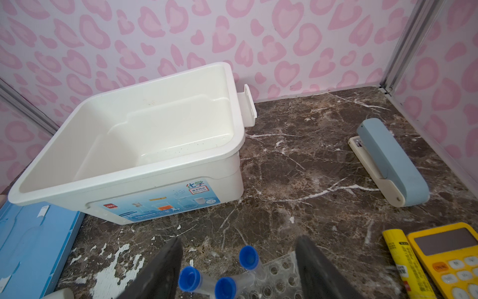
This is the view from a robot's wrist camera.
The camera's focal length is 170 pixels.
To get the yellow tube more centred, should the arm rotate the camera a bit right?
Yes
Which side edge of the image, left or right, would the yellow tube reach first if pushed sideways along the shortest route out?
Right
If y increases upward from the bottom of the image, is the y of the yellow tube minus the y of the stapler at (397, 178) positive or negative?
Negative
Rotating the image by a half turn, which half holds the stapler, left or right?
Left
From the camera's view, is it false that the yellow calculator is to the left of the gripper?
Yes
